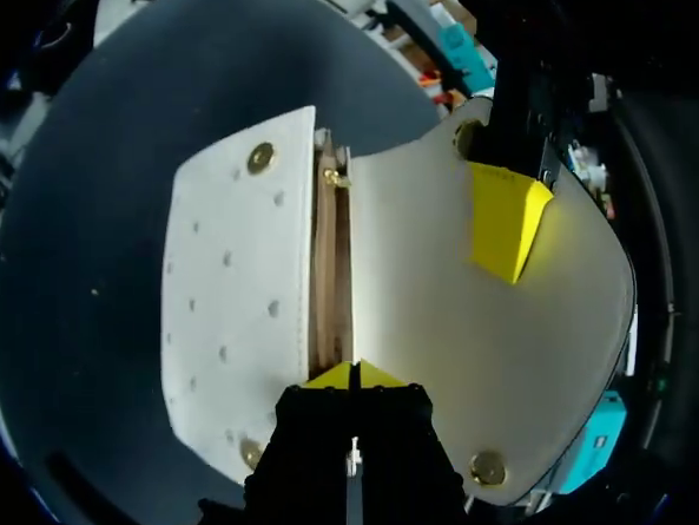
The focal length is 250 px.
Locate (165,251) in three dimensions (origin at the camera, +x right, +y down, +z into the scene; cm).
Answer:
(-14.8, -0.9, 16.3)

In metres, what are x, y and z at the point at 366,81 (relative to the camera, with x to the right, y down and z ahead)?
(0.029, -0.335, 0.376)

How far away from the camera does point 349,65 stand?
1.143 ft

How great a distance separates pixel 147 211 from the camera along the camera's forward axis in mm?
158

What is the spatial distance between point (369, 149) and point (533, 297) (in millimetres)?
344

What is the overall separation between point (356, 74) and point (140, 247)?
16.78 inches

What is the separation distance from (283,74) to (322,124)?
0.093 m

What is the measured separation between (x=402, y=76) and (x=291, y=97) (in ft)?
1.271

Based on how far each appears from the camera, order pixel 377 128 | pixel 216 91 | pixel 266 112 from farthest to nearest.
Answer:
pixel 377 128 → pixel 266 112 → pixel 216 91

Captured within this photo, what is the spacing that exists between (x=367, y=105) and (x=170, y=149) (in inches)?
12.74

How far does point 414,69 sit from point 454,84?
161.3 cm

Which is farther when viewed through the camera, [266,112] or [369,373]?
[266,112]

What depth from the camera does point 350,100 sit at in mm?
341

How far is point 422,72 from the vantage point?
7.212 ft

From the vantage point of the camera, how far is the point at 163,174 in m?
0.166

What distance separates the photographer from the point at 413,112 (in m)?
0.486

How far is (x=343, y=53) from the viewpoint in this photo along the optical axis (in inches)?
13.41

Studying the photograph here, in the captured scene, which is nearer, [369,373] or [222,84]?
[369,373]

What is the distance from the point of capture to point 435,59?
0.886m

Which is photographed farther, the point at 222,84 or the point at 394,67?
the point at 394,67

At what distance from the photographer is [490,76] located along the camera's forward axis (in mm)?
867

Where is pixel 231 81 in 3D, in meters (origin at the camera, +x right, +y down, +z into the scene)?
(-0.136, -0.207, 0.208)

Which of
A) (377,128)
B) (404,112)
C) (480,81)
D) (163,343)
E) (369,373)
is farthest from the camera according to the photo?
(480,81)
